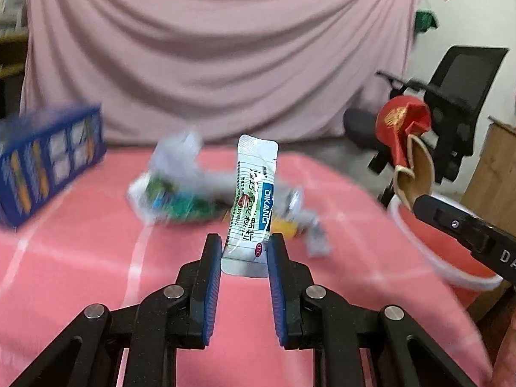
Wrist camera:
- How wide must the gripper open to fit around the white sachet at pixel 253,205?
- Roughly 0.021 meters.
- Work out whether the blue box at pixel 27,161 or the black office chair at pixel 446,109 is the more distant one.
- Farther: the black office chair
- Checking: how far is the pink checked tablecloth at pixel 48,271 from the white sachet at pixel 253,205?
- Around 0.167 meters, point to point.
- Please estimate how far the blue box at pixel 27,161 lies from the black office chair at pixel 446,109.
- Approximately 0.875 meters.
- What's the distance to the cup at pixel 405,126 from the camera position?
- I'd estimate 0.155 meters.
